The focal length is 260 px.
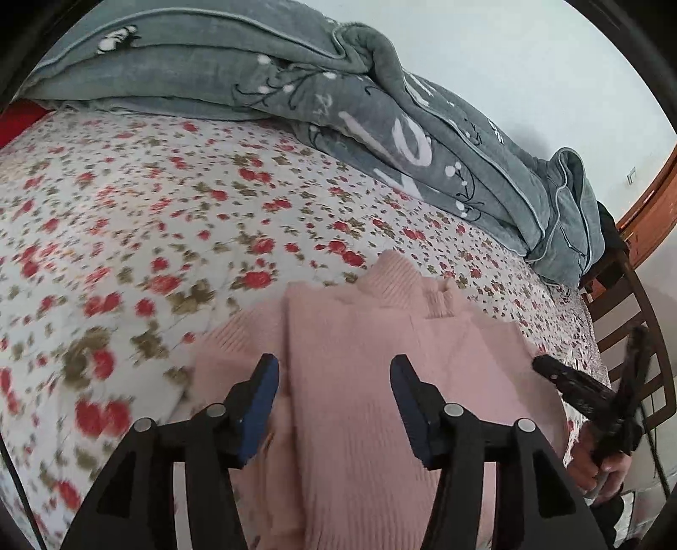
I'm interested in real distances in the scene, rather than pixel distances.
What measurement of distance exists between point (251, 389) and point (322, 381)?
6.0 cm

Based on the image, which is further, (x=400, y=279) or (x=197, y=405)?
(x=400, y=279)

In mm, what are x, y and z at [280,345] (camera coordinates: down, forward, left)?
(30, 149, 32)

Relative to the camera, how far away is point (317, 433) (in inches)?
4.62

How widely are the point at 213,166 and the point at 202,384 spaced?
0.246 metres

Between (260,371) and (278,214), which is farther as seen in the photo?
(278,214)

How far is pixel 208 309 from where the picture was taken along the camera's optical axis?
0.164 m

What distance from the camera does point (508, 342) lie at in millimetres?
270

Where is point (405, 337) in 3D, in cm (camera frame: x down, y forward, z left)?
(3.5, 20.1, -5.6)

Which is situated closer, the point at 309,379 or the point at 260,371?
the point at 260,371

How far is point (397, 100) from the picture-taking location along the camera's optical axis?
333 millimetres

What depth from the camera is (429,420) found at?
0.073 metres

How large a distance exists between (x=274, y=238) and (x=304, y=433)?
0.172m

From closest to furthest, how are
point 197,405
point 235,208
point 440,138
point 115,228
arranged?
1. point 197,405
2. point 115,228
3. point 235,208
4. point 440,138

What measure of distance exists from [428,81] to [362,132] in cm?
40.7

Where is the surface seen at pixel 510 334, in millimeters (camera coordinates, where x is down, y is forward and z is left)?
(53, 281, -230)

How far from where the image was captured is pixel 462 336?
24.1 cm

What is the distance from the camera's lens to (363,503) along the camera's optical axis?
101mm

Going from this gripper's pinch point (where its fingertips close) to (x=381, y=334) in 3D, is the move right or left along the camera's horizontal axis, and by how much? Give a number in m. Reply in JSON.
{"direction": "right", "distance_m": 0.035}

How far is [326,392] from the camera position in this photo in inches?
5.38

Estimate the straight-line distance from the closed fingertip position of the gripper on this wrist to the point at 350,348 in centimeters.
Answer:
3.9

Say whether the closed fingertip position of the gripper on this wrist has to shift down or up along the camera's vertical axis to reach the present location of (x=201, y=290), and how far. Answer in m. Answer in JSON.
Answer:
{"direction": "up", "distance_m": 0.037}

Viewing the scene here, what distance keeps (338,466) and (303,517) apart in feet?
0.110

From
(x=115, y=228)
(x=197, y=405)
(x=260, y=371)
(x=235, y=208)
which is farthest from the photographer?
(x=235, y=208)

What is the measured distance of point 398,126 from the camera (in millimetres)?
334

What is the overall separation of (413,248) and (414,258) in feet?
0.064

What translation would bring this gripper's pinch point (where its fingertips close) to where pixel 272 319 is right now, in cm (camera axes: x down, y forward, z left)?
(-1.9, 2.9, 3.8)
